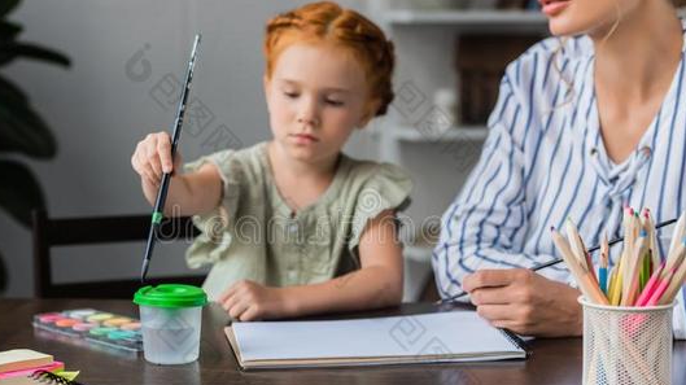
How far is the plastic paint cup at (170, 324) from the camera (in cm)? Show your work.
Opposite edges: (170, 283), (170, 365)
Actual size ~ 9.3 cm
Apparent size = 365 - 283 = 82 px
Focal length ~ 1060 px
Depth = focal length * actual size / apparent size = 1060 * 9.3 / 82 = 120.2 cm
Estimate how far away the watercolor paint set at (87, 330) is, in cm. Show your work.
Opposite edges: (33, 316), (142, 340)
Actual size ~ 14.5 cm
Apparent size = sqrt((142 - 33)**2 + (340 - 316)**2) = 112 px
Depth = focal length * actual size / apparent size = 1060 * 14.5 / 112 = 137.2 cm
